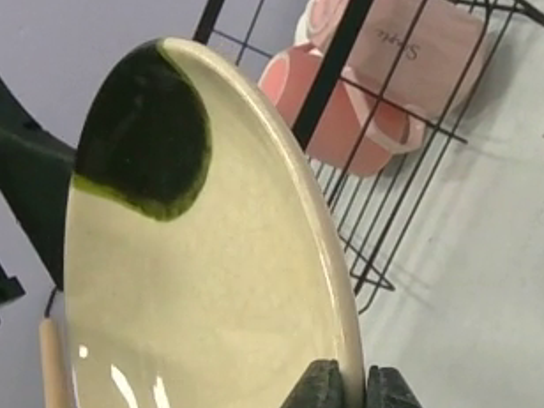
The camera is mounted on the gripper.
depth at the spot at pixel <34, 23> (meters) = 0.794
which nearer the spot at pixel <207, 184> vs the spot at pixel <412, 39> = spot at pixel <207, 184>
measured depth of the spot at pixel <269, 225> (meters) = 0.174
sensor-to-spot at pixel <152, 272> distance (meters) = 0.216
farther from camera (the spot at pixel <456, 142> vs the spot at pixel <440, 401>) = spot at pixel <456, 142>
